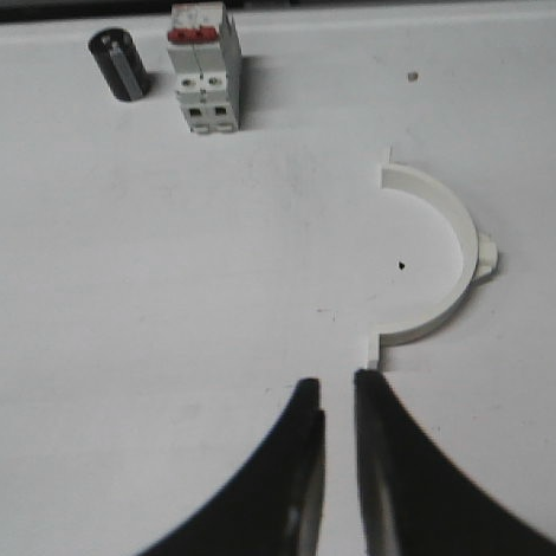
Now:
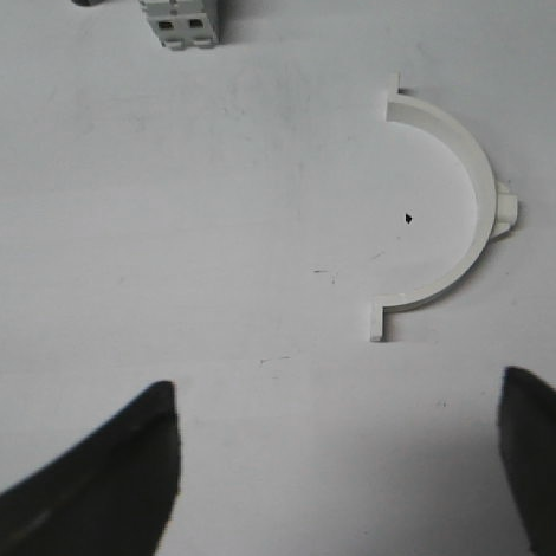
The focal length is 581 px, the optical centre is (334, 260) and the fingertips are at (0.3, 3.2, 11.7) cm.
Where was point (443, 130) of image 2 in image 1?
[430, 193]
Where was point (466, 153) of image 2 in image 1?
[451, 211]
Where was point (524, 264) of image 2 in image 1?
[507, 303]
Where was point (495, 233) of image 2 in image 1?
[478, 274]
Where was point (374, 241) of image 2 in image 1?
[371, 284]
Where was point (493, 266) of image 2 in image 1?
[479, 306]
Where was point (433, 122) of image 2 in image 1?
[422, 186]
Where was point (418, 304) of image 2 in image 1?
[411, 337]
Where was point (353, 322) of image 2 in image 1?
[351, 353]
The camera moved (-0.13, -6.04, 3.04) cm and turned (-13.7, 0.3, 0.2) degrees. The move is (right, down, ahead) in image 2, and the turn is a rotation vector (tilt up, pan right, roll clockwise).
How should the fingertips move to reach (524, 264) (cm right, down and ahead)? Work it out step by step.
In image 1: (507, 303)
Lens distortion: small
With the camera's turn undone = (507, 303) rotated by (13.7, -0.3, -0.2) degrees = (505, 163)
Disparity in y = 163 - 264 = -101 px
Pixels from centre = 163 - 260 = -97 px
Depth = (focal length * move down - pixels from centre * move ahead) / disparity = (581 * (-6.04) - (-97) * 3.04) / (-101) = (-3509.24 - (-294.88)) / (-101) = -3214.36 / (-101) = 31.8 cm
Right of the camera = (x - centre x) * depth / focal length = (524 - 334) * 31.8 / 581 = 10.4 cm
Down from the camera = (y - centre y) * depth / focal length = (264 - 260) * 31.8 / 581 = 0.2 cm
From the fingertips = (right, down, depth) - fingertips = (10.4, 0.2, 31.8) - (0.3, 3.2, 11.7) = (10.1, -3.0, 20.1) cm
Between the fingers? no
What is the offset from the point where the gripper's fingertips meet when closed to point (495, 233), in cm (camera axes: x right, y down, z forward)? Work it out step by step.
In image 1: (478, 274)
Lens distortion: small
With the camera's turn undone = (478, 274) rotated by (13.7, -0.3, -0.2) degrees = (478, 133)
Disparity in y = 133 - 233 = -100 px
Pixels from centre = 133 - 260 = -127 px
Depth = (focal length * move down - pixels from centre * move ahead) / disparity = (581 * (-6.04) - (-127) * 3.04) / (-100) = (-3509.24 - (-386.08)) / (-100) = -3123.16 / (-100) = 31.2 cm
Right of the camera = (x - centre x) * depth / focal length = (495 - 334) * 31.2 / 581 = 8.6 cm
Down from the camera = (y - centre y) * depth / focal length = (233 - 260) * 31.2 / 581 = -1.4 cm
From the fingertips = (right, down, depth) - fingertips = (8.6, -1.4, 31.2) - (0.3, 3.2, 11.7) = (8.3, -4.6, 19.5) cm
Between the fingers? no
